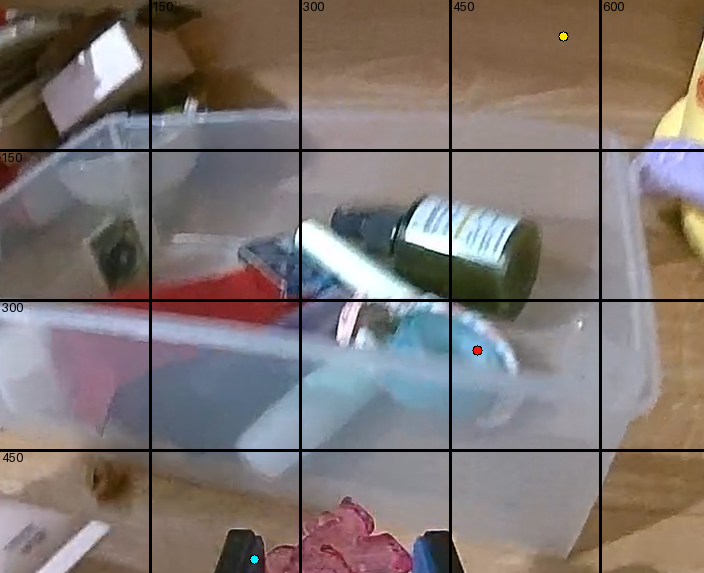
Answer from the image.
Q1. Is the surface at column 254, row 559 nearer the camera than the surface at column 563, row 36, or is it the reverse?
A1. surface at column 254, row 559

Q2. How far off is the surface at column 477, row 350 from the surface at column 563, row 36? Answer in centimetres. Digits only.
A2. 22.9

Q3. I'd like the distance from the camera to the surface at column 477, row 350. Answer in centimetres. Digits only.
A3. 21.6

